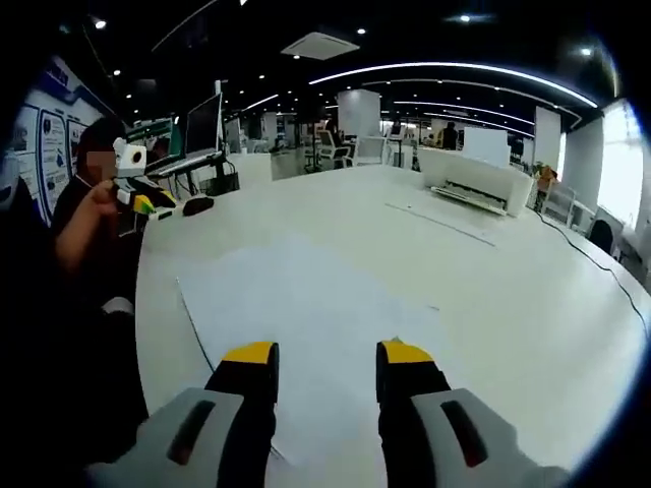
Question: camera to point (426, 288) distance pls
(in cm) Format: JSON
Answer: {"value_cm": 25.2}

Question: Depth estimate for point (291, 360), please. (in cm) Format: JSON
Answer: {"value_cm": 17.2}

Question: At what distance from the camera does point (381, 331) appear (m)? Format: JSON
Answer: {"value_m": 0.198}

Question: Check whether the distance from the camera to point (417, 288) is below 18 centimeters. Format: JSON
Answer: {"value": false}

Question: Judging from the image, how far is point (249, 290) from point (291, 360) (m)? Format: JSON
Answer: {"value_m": 0.116}

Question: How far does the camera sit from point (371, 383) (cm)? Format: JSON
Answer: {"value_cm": 14.9}

